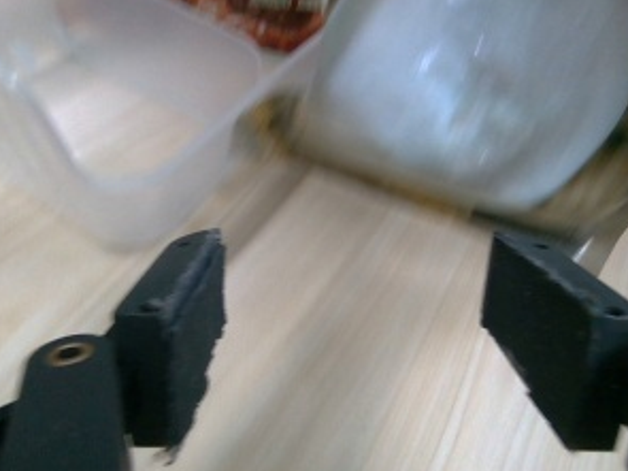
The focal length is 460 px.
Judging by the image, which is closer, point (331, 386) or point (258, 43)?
point (331, 386)

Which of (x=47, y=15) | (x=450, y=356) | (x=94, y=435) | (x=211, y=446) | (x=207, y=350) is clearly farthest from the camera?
(x=47, y=15)

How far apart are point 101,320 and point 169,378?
125 millimetres

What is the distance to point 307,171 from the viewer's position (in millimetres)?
239

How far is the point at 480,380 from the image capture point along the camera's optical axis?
7.42 inches

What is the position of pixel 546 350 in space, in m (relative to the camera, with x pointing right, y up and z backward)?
(0.041, -0.020, -0.080)

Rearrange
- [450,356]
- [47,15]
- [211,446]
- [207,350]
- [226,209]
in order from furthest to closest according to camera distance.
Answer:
[47,15] → [226,209] → [450,356] → [211,446] → [207,350]

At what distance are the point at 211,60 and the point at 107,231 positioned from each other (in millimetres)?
87

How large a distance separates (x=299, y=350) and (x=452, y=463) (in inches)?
2.75

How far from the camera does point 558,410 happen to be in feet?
0.252

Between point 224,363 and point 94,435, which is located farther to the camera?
point 224,363

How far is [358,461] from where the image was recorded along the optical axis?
0.538 ft

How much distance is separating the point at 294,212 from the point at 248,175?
3.1cm

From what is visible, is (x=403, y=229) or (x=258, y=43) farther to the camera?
(x=258, y=43)

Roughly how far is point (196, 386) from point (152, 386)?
12mm

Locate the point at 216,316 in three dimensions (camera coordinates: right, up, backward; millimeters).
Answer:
(-20, -16, -93)

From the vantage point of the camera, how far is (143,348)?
0.069 meters

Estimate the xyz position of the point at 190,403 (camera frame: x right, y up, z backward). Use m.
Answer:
(-0.021, -0.028, -0.078)

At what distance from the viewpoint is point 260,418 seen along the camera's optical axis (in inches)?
6.59

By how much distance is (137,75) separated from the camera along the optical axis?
0.241 meters

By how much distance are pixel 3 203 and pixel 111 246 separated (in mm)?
53

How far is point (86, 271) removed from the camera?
0.619 feet

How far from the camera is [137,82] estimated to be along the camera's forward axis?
0.245 meters
